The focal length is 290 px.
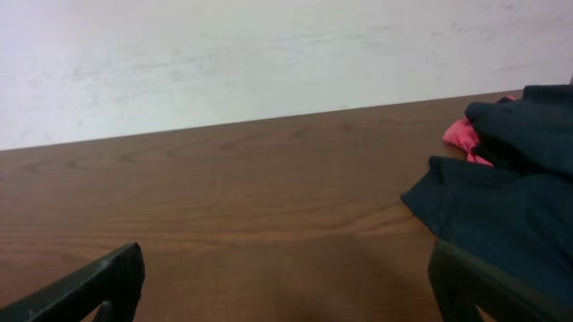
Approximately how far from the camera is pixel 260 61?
21.65 inches

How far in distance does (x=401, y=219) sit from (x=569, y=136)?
201mm

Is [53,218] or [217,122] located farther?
[217,122]

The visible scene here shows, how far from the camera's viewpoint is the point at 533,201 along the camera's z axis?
0.30 m

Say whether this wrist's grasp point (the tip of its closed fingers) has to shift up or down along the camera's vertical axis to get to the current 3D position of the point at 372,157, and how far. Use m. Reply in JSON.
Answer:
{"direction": "up", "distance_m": 0.038}

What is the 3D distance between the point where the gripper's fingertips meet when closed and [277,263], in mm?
214

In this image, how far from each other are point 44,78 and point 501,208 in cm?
77.8

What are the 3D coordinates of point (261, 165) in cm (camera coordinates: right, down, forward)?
(-3.5, 0.8, 46.0)

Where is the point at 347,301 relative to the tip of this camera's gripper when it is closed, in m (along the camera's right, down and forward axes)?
(0.056, 0.089, 0.157)

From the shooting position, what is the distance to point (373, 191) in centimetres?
37.3

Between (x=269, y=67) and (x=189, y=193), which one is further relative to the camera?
(x=269, y=67)

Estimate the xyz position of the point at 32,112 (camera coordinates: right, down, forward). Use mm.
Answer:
(-527, -100, 603)

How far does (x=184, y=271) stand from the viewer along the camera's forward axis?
301mm

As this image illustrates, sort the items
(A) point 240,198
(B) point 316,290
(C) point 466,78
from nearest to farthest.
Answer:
1. (B) point 316,290
2. (A) point 240,198
3. (C) point 466,78

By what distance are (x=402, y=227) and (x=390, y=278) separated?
6.9 cm

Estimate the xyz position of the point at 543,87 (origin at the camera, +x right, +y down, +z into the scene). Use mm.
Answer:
(443, -124, 490)

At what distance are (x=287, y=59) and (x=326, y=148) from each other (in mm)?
194

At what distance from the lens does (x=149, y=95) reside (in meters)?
0.58

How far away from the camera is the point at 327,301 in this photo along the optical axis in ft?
0.83

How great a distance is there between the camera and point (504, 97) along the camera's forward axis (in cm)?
56.4

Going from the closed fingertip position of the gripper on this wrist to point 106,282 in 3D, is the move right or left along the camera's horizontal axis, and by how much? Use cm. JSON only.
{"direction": "left", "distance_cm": 4.7}

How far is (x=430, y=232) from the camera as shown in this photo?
0.30m

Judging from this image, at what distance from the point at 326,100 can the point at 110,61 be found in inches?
16.69

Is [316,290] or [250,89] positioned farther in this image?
[250,89]

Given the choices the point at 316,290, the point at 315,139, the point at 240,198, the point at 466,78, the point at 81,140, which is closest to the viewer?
the point at 316,290

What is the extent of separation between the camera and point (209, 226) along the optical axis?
0.35 metres

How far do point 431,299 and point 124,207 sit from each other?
0.39 meters
